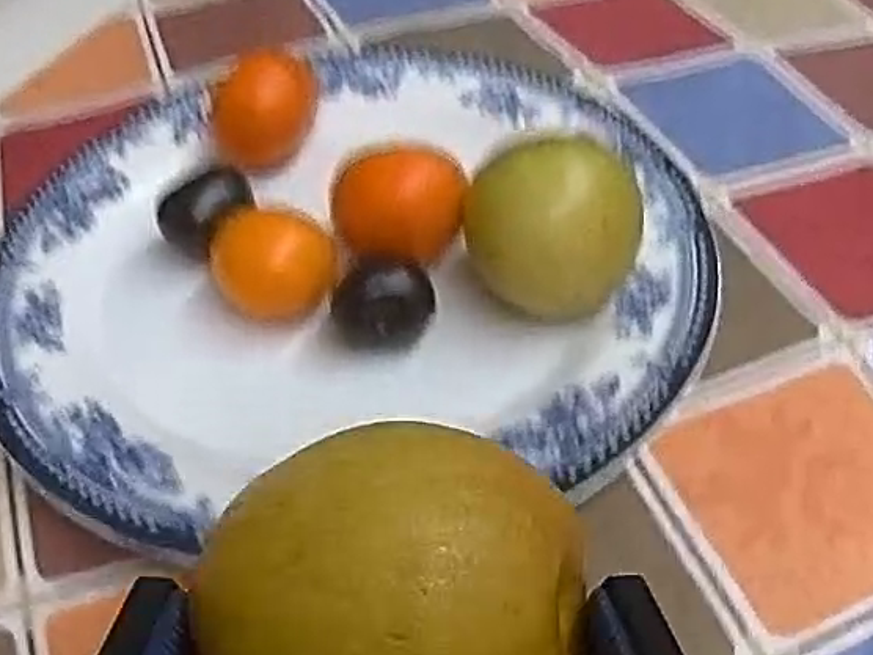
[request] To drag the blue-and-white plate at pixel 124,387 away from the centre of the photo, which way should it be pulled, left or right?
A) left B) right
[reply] A) left
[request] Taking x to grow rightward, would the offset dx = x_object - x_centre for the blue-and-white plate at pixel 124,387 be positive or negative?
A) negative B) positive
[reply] A) negative
